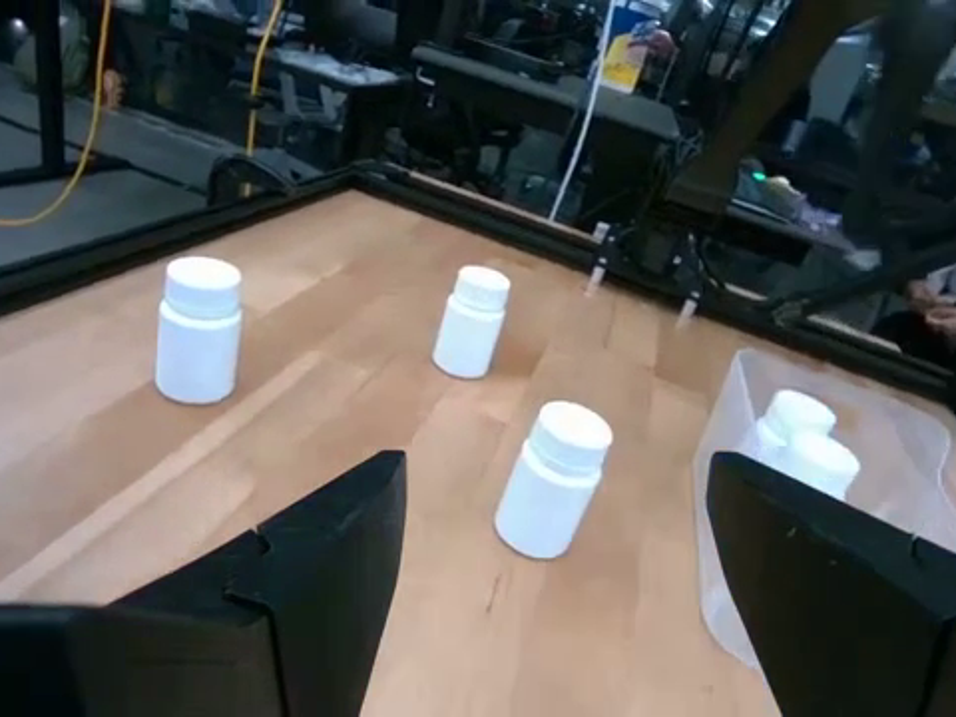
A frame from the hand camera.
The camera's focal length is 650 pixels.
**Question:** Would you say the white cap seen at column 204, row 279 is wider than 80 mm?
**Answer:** no

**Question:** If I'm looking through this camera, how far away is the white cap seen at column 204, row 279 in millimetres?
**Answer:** 326 mm

